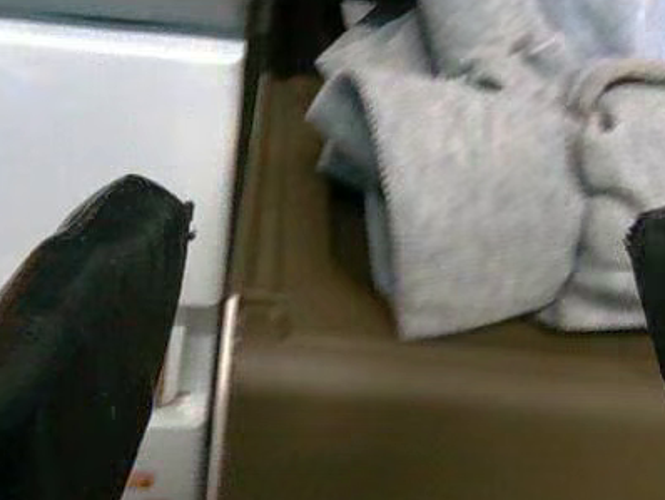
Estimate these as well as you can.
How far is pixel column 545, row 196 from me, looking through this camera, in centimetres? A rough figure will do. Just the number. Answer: 15
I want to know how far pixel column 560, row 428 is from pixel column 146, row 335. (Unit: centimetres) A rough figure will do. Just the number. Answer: 13
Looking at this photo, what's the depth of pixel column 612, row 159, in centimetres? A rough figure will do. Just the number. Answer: 15
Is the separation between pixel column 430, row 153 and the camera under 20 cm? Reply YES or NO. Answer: YES
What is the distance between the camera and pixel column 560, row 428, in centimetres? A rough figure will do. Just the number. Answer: 18
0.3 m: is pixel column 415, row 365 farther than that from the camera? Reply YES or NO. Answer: NO
